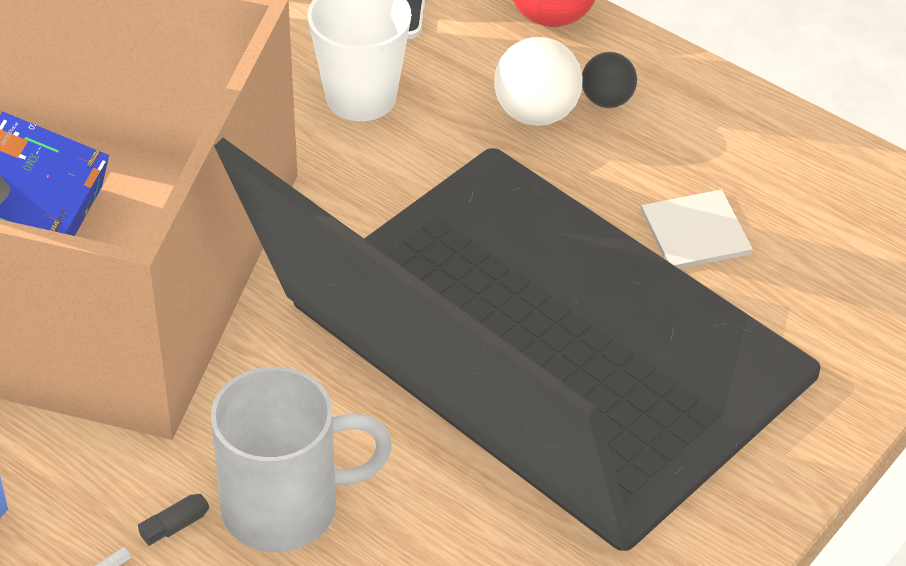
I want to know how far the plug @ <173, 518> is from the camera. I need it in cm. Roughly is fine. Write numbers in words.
One hundred thirty-five centimetres.
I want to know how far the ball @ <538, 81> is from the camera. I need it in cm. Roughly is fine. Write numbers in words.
One hundred fifty-seven centimetres.
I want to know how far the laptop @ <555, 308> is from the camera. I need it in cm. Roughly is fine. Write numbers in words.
One hundred forty-eight centimetres.
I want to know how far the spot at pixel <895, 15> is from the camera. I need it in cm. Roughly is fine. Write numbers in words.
Three hundred eight centimetres.
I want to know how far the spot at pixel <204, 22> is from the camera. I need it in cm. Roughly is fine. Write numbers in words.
One hundred forty-eight centimetres.
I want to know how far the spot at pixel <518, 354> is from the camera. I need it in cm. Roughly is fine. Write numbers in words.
One hundred twenty-one centimetres.
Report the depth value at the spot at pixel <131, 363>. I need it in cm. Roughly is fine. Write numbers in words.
One hundred thirty-six centimetres.
